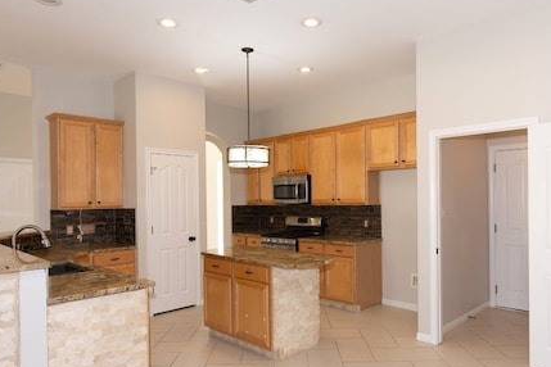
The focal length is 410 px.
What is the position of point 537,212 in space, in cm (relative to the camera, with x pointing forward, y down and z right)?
(321, 24, 216)

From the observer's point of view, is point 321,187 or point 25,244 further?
point 321,187

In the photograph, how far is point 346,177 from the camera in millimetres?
5587

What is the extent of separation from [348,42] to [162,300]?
3.83 metres

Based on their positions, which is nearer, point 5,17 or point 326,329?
point 5,17

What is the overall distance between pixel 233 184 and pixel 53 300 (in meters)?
4.75

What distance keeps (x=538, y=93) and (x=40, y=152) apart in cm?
532

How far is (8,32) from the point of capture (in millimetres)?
3997

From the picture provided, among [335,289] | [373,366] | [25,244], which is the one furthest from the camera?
[335,289]

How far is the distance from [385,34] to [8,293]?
3646mm

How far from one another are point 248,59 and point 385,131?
1.92 metres

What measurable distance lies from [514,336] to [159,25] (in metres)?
4.68

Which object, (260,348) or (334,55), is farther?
(334,55)

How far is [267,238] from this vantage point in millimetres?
6126

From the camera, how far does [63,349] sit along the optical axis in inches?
95.8

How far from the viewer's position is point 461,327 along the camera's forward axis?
4423 millimetres

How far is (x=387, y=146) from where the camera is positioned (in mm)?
5113

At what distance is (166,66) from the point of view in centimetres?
494

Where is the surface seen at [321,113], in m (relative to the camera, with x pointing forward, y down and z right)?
(6.40, -1.10, 0.74)

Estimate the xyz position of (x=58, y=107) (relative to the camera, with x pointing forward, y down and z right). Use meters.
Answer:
(5.24, -0.95, -2.69)

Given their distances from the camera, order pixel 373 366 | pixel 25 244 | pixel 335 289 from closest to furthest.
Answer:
pixel 373 366, pixel 25 244, pixel 335 289

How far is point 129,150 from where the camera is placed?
17.3ft

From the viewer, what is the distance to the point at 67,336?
2.45 metres
